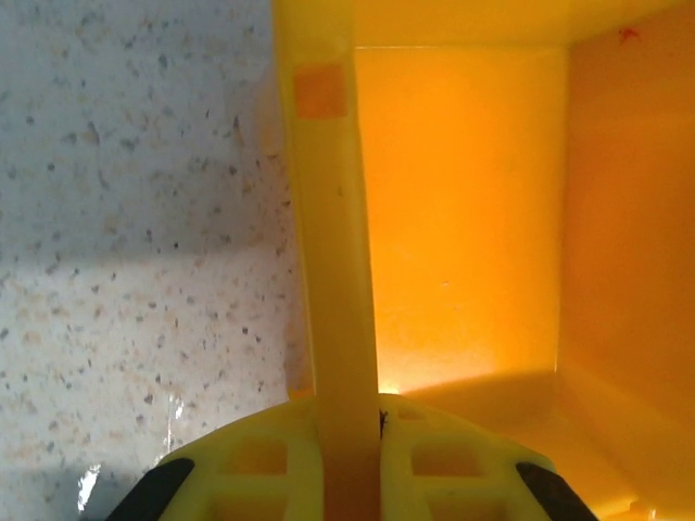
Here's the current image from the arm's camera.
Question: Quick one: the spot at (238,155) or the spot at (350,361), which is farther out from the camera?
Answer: The spot at (238,155)

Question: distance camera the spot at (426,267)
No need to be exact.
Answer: 6 inches

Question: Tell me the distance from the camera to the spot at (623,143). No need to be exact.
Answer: 5 inches

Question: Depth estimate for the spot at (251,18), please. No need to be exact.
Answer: 5 inches

